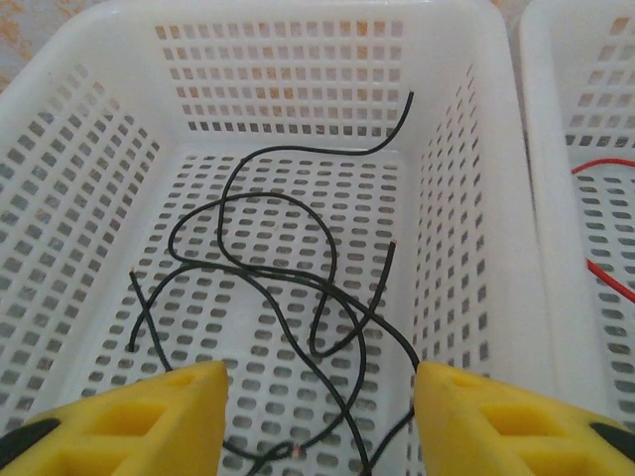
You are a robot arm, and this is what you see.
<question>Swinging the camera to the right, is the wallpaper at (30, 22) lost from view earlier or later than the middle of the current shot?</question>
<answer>earlier</answer>
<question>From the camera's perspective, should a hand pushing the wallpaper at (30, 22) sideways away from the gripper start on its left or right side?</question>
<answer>right</answer>
